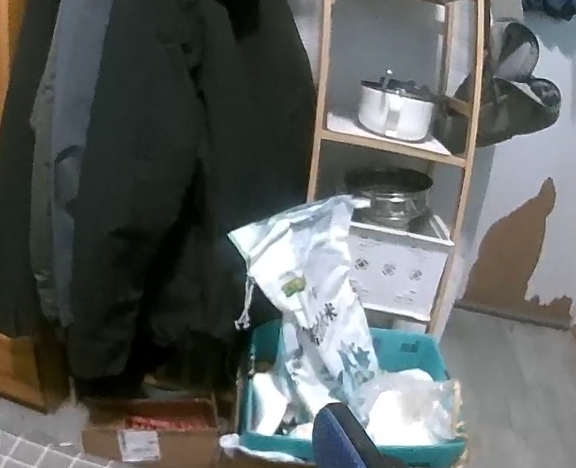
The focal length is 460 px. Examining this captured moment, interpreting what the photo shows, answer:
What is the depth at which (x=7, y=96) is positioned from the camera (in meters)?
0.617

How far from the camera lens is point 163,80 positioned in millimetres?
602

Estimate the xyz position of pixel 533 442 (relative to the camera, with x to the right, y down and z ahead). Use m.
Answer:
(0.778, 0.561, 1.133)

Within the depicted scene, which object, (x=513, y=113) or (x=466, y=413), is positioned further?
(x=466, y=413)

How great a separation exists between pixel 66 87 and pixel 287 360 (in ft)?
1.697

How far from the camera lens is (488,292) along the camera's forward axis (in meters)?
1.756

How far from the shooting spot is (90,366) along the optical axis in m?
0.661

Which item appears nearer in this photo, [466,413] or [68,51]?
[68,51]

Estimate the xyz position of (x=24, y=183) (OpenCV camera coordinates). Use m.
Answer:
(-0.401, -0.088, 0.627)

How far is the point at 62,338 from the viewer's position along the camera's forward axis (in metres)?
0.729

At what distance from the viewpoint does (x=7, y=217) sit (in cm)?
64.5

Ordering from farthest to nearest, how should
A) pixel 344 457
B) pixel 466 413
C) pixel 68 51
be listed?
pixel 466 413, pixel 68 51, pixel 344 457

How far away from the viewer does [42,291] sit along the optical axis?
677 mm

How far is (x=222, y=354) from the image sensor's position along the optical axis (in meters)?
0.760

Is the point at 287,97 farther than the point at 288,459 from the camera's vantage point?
Yes

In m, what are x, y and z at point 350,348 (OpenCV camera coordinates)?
(0.107, 0.183, 0.737)

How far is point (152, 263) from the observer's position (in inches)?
26.19

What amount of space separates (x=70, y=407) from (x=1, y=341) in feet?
0.816

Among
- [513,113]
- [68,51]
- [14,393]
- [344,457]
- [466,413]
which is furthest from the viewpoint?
[466,413]

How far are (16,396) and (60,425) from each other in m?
0.129

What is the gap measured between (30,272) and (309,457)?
534 mm

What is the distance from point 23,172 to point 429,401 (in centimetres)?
72.4

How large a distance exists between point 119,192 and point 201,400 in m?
0.502
